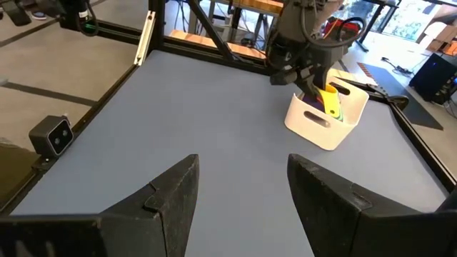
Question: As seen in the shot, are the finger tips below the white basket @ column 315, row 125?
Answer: Yes.

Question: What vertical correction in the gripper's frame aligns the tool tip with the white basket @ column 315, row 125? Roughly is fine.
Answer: The TCP, moving up or down in gripper coordinates to center on the white basket @ column 315, row 125, needs to go 10 cm down.

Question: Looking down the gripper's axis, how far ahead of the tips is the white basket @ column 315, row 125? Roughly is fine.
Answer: Counting only the direction the gripper points, the white basket @ column 315, row 125 is ahead of the jaw tips by 35 cm.

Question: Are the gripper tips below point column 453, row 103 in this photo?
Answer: Yes.

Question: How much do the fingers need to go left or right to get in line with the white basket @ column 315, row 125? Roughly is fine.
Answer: The lateral shift required before the jaws line up with the white basket @ column 315, row 125 is 16 cm to the right.

